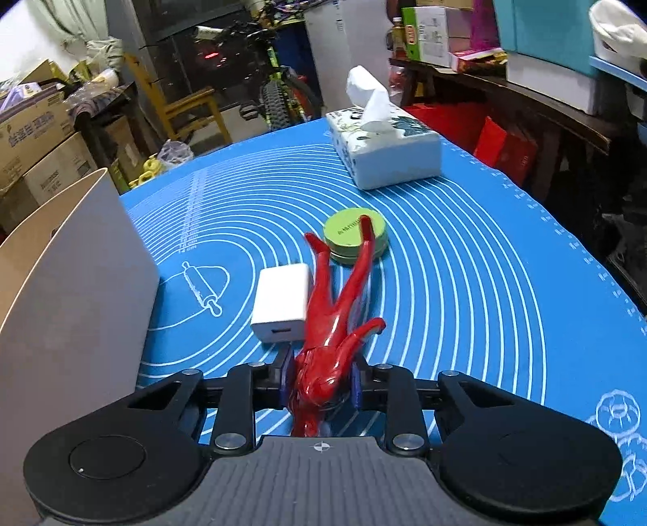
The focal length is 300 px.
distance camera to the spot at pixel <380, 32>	0.976 meters
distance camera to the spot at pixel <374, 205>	0.269 meters
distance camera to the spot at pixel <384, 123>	0.240 meters
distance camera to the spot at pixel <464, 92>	0.842 meters
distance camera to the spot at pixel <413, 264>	0.212 meters
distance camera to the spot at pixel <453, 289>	0.190 meters
